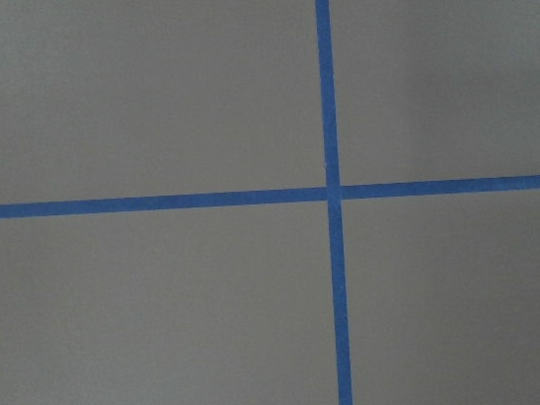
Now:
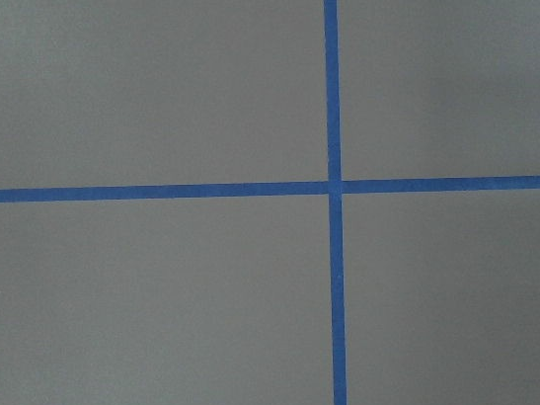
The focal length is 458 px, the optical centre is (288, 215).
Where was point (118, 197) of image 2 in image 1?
[106, 210]
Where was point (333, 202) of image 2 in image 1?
[332, 209]
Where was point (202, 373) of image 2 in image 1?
[201, 393]
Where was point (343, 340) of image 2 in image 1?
[346, 353]
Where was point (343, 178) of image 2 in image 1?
[341, 183]
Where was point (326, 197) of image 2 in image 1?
[325, 203]
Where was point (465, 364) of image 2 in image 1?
[475, 373]
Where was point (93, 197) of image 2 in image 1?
[79, 211]
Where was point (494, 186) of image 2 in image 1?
[499, 186]
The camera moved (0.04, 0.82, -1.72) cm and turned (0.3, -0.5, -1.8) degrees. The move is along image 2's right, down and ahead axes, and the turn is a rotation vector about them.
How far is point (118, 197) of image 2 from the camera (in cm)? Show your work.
Same point in image 1: (106, 210)
Lens distortion: small
Without the rotation = (106, 210) rotated by (-0.3, 0.5, 1.8) degrees = (111, 207)
Shift in y = 207 - 197 = 10 px
Pixels from centre = 207 - 215 = -8 px
Depth = (focal length * move down - pixels from centre * move ahead) / shift = (458 * 0.82 - (-8) * (-1.72)) / 10 = (375.56 - 13.76) / 10 = 361.8 / 10 = 36.2 cm
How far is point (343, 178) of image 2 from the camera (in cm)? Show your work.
Same point in image 1: (341, 183)
Lens distortion: small
Without the rotation = (341, 183) rotated by (-0.3, 0.5, 1.8) degrees = (346, 187)
Shift in y = 187 - 178 = 9 px, too small to triangulate
Depth ≈ 35.4 cm
